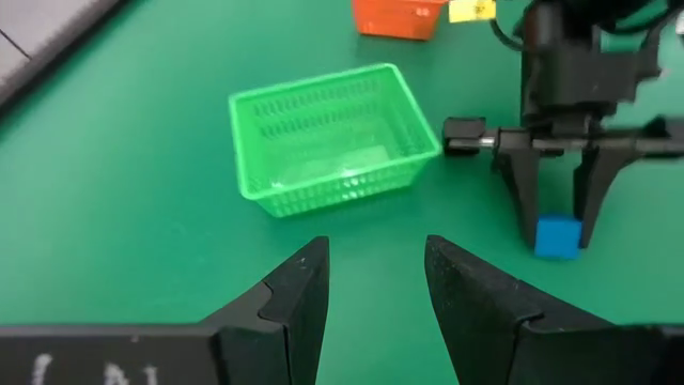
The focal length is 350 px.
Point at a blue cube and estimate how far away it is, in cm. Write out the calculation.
Pixel: (559, 229)
Edge pixels: (556, 258), (560, 216)
Size in pixels = sqrt((560 - 556)**2 + (258 - 216)**2) = 42 px
Real size ~ 3.3 cm
Depth = focal length * real size / size in pixels = 350 * 3.3 / 42 = 27.5 cm
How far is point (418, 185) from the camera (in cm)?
31.0
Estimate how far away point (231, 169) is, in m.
0.33
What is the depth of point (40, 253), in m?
0.28
